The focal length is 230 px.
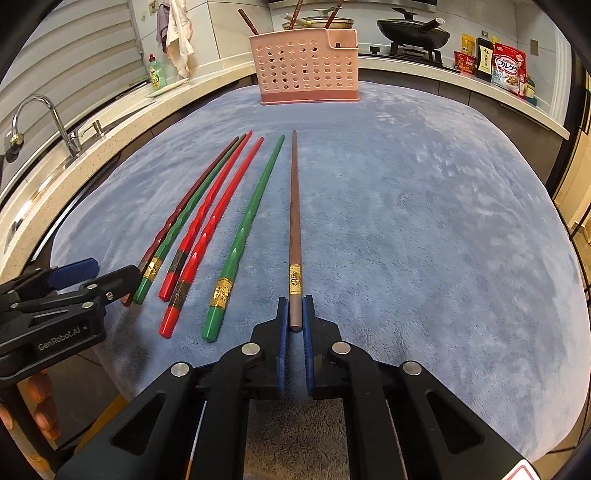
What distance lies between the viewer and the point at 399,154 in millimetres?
214

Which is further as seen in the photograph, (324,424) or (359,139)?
(359,139)

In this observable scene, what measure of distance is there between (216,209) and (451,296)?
0.607 feet

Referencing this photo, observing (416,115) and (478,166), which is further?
(416,115)

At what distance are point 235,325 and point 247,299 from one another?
18 mm

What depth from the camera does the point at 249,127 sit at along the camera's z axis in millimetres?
293

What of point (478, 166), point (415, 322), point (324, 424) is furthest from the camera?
point (478, 166)

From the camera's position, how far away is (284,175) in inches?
8.08

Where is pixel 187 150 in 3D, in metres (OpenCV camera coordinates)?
(-0.156, -0.139, 0.278)

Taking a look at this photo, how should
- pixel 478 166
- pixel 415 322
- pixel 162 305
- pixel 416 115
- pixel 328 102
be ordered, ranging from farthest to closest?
pixel 328 102 > pixel 416 115 > pixel 478 166 > pixel 162 305 > pixel 415 322

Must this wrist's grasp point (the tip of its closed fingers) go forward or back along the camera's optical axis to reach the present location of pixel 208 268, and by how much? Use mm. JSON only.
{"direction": "forward", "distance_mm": 19}

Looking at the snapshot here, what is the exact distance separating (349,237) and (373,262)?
0.081ft

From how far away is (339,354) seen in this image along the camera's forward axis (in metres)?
0.07

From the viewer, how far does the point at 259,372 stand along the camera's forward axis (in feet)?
0.22

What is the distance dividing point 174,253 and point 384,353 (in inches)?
6.30

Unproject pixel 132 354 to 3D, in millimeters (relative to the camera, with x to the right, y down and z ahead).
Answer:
(-110, 71, 111)

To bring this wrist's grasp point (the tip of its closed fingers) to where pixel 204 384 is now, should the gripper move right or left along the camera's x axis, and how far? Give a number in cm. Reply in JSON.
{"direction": "left", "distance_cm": 3.1}

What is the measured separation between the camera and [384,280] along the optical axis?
130 mm

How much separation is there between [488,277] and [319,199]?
0.14 meters

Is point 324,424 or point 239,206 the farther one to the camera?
point 239,206

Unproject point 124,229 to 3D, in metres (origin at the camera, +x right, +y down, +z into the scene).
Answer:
(-0.182, -0.019, 0.190)

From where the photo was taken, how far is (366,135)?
24.5 centimetres

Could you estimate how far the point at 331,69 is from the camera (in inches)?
11.76

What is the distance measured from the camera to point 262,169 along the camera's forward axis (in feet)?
0.71

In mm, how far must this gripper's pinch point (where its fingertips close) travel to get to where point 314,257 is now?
36

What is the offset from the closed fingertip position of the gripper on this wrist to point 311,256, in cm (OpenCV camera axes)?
(0.8, -3.1, 1.8)

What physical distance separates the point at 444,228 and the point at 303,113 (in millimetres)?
275
